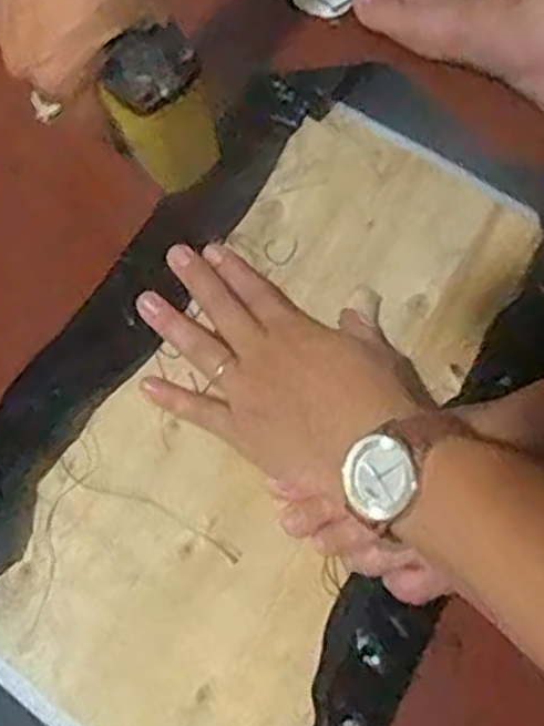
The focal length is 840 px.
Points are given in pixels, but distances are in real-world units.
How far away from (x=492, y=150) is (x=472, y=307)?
132mm

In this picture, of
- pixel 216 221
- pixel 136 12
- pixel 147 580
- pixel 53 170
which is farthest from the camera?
pixel 53 170

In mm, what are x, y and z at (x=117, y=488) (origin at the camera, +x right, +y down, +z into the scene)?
(-87, 69, 474)

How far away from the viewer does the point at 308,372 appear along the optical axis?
1.497 ft

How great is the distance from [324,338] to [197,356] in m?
0.072

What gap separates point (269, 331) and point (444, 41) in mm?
307

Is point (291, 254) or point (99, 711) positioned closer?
point (99, 711)

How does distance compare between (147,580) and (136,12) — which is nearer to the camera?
(136,12)

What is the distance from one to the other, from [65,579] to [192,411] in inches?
4.42

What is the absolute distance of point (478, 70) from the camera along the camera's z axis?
0.629m

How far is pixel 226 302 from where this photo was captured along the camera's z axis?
49.0 cm

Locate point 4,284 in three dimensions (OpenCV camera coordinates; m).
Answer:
(-0.191, -0.056, 0.584)

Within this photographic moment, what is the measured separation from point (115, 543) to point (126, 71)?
9.89 inches

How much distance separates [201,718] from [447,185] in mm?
365

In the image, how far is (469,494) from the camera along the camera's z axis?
0.375 metres

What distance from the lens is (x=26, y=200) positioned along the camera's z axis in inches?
23.92

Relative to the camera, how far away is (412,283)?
0.555 m

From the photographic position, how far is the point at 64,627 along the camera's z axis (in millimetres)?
448

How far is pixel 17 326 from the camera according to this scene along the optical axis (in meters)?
0.577

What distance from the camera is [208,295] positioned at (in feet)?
1.622

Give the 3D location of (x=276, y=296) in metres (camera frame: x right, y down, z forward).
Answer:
(0.002, -0.040, 0.496)

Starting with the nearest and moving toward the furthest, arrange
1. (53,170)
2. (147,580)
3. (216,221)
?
(147,580) < (216,221) < (53,170)
